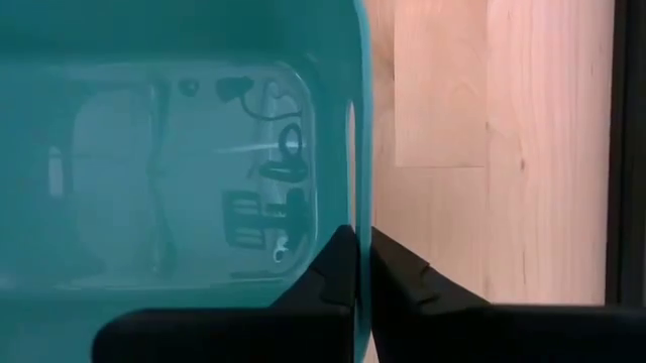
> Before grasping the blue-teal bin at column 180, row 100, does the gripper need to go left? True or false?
True.
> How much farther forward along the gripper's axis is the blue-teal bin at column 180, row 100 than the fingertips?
~65 mm.
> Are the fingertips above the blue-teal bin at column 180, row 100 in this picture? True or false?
False.
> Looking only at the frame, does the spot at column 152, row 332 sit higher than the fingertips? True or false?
False.
